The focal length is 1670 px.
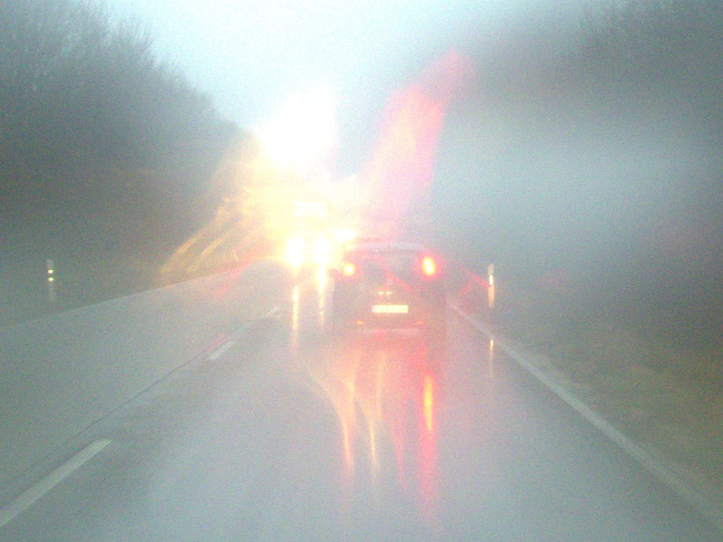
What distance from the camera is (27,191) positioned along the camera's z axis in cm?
4656

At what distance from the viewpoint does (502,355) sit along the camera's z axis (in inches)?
1364

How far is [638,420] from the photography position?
47.3 ft

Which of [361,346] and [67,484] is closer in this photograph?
[67,484]

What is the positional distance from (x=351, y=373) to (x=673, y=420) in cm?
930

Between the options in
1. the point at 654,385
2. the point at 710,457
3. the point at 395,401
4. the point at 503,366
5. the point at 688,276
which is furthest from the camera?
the point at 503,366

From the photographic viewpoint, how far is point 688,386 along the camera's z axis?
16.2m

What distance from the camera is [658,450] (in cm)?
1244

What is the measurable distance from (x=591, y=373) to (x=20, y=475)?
940cm

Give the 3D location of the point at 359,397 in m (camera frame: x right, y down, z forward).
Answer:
(-0.03, 1.77, 23.44)

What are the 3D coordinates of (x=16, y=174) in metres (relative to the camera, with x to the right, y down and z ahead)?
(-9.54, -2.65, 46.31)

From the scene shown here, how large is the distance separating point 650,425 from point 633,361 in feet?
19.1

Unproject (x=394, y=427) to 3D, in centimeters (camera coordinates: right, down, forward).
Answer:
(46, 219, 2340)

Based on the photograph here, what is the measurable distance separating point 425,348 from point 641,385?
701cm

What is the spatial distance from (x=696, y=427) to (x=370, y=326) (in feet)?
34.2

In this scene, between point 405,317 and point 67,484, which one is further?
point 405,317

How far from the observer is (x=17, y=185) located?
4603 cm

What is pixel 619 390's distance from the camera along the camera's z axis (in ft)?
53.3

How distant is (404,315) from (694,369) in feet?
17.1

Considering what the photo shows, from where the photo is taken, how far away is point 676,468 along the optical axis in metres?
11.4

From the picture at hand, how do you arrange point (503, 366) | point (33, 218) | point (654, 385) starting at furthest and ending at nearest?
point (33, 218)
point (503, 366)
point (654, 385)

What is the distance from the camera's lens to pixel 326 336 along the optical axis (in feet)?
76.3

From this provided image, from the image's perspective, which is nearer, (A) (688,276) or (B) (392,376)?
(B) (392,376)
